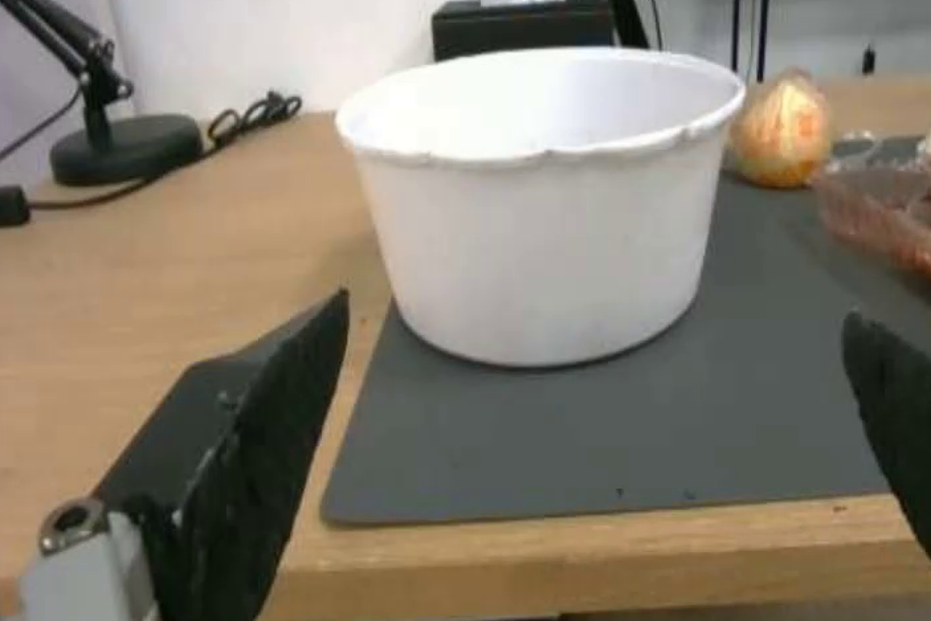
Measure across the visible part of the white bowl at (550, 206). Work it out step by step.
True size ≈ 17.9 cm
Endpoints: (373, 222), (714, 193)
Size in pixels = √((714 - 373)² + (222 - 193)²) = 342 px
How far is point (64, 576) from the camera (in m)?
0.067
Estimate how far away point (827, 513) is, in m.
0.251
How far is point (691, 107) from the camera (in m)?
0.411
